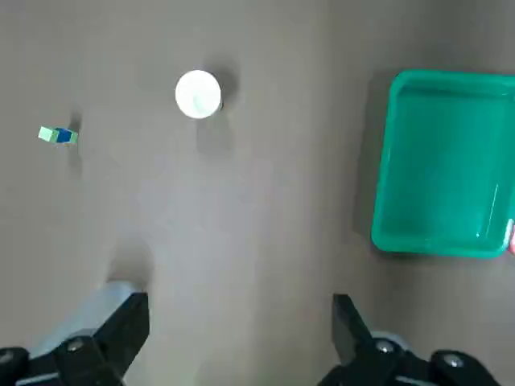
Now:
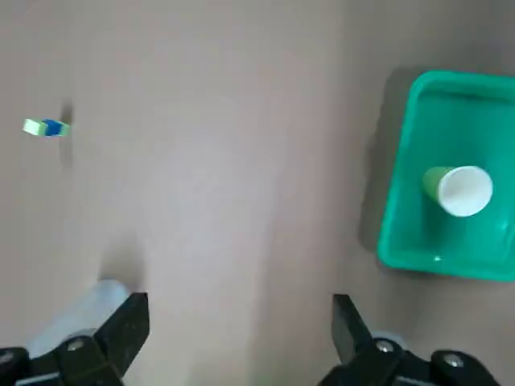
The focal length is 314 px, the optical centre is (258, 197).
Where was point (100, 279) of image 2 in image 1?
[109, 280]
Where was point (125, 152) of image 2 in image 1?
[131, 156]
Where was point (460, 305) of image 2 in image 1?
[449, 285]
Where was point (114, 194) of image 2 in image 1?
[121, 196]
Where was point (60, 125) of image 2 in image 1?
[70, 133]
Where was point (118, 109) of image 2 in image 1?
[124, 116]
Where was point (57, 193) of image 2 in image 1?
[66, 198]
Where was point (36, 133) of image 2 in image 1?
[49, 139]
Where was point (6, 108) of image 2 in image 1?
[16, 120]
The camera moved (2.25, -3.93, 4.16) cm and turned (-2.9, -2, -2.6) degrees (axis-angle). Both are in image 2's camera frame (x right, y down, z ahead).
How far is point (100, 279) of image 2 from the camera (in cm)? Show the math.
In image 1: (109, 280)
Lens distortion: small
Corrected for the turn = (109, 280) rotated by (2.9, 2, 2.6) degrees = (121, 256)
Disparity in y = 256 − 279 = -23 px
Pixels from centre = 256 − 197 = 59 px
Depth = (focal length × move down − pixels from centre × move ahead) ÷ disparity = (314 × (-3.93) − 59 × 4.16) ÷ (-23) = (-1234.02 − 245.44) ÷ (-23) = -1479.46 ÷ (-23) = 64.3 cm
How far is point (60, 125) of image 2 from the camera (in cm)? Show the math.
In image 1: (70, 133)
Lens distortion: small
Corrected for the turn = (70, 133) rotated by (2.9, 2, 2.6) degrees = (86, 110)
Disparity in x = 86 − 60 = 26 px
Pixels from centre = 86 − 258 = -172 px
Depth = (focal length × move right − pixels from centre × move ahead) ÷ disparity = (314 × 2.25 − (-172) × 4.16) ÷ 26 = (706.5 − (-715.52)) ÷ 26 = 1422.02 ÷ 26 = 54.7 cm
